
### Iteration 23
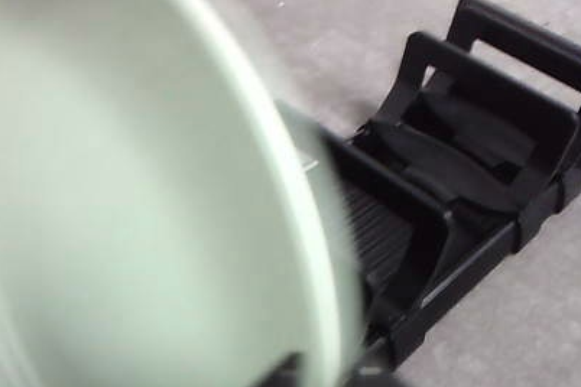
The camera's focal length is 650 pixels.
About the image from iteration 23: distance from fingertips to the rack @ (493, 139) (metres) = 0.273

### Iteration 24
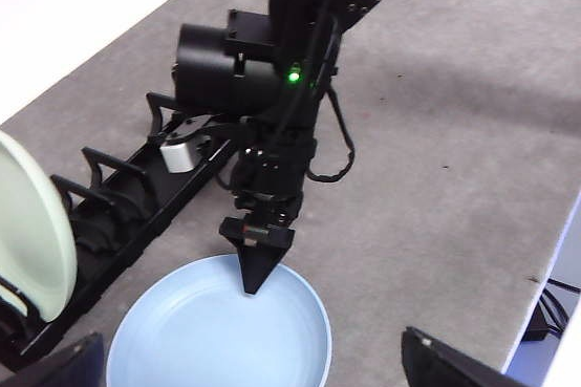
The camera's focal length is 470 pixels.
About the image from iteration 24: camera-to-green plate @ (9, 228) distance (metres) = 0.487
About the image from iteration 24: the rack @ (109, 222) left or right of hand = left
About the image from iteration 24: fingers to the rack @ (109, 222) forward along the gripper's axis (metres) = 0.399
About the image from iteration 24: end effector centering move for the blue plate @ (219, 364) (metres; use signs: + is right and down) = [-0.030, 0.174]
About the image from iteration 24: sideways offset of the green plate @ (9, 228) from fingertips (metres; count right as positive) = -0.248
